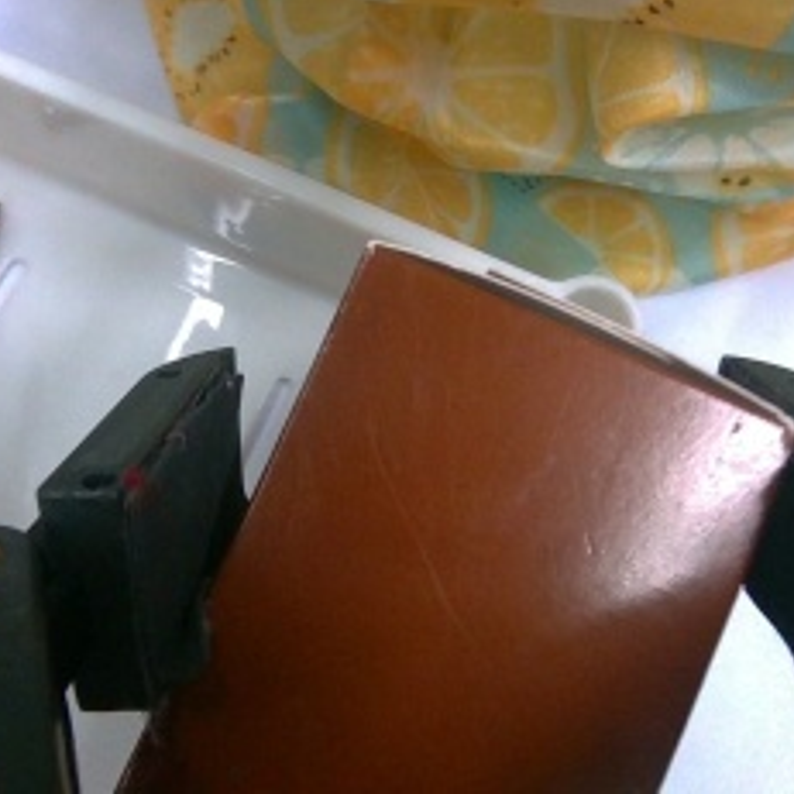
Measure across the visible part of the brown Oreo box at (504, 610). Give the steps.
Real size ~ 4.7 cm
Opposite edges: (251, 510), (695, 687)
Size in pixels = sqrt((695 - 251)**2 + (687 - 510)**2) = 478 px
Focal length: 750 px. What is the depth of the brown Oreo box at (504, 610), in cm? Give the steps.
Depth = focal length * real size / size in pixels = 750 * 4.7 / 478 = 7.4 cm
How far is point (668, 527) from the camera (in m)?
0.072
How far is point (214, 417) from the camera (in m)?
0.088
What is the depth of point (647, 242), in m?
0.160
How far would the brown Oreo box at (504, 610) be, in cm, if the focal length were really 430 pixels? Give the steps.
Depth = focal length * real size / size in pixels = 430 * 4.7 / 478 = 4.2 cm
